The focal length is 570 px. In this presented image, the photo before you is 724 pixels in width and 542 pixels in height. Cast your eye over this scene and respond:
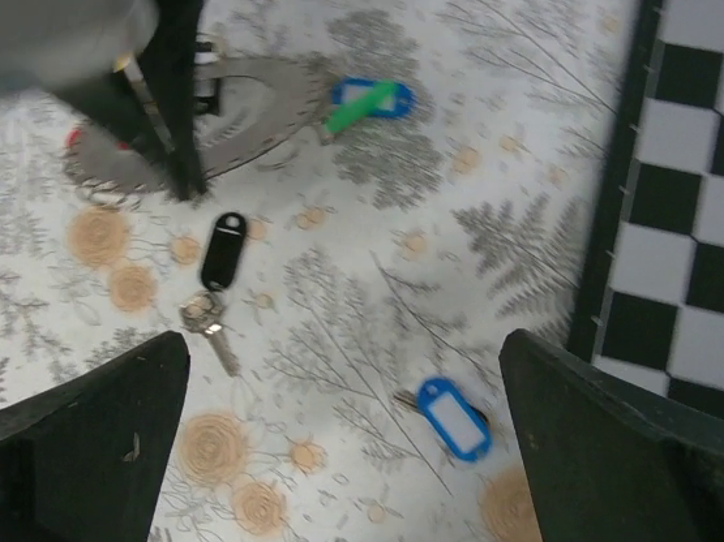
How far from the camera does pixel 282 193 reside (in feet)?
1.103

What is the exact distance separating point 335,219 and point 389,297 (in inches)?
2.19

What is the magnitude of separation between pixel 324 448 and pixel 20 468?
248 millimetres

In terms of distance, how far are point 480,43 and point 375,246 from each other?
14.1cm

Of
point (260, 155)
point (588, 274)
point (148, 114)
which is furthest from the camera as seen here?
point (260, 155)

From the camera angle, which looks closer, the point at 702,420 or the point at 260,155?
the point at 702,420

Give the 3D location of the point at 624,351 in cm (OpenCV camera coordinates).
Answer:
(13.2, 4.0, 28.6)

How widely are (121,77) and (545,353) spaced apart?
0.139 metres

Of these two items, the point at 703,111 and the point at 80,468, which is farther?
the point at 703,111

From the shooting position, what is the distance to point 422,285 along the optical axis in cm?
32.0

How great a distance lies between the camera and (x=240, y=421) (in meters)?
0.315

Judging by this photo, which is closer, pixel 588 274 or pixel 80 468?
pixel 80 468

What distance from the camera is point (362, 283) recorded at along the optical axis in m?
0.323

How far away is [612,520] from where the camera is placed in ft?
0.292

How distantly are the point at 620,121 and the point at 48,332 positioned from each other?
349 millimetres

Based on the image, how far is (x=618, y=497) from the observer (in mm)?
86

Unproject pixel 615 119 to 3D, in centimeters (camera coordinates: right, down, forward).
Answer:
(13.7, -8.3, 30.9)

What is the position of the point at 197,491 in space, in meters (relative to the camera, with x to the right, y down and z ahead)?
(-0.092, 0.123, 0.311)

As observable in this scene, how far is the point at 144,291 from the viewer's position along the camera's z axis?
0.332 meters

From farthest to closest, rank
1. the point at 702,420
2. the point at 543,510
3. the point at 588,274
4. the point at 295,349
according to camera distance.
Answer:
1. the point at 295,349
2. the point at 588,274
3. the point at 543,510
4. the point at 702,420

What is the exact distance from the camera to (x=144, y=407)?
0.115 m

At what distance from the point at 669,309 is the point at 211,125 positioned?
0.278 meters

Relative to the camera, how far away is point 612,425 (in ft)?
0.290
